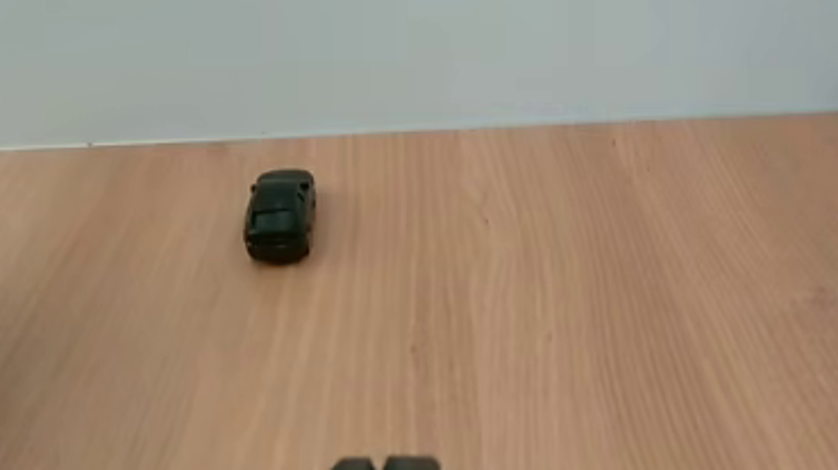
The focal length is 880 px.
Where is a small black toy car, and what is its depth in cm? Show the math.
Position in the image: (285, 196)
Endpoints: (246, 216), (314, 216)
Size in the image = 314 − 246 = 68 px
True size ≈ 2.9 cm
Distance = focal length × true size / size in the image = 880 × 2.9 / 68 = 37.5 cm
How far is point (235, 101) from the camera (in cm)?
47.1
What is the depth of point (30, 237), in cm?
40.8
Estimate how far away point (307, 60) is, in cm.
46.1
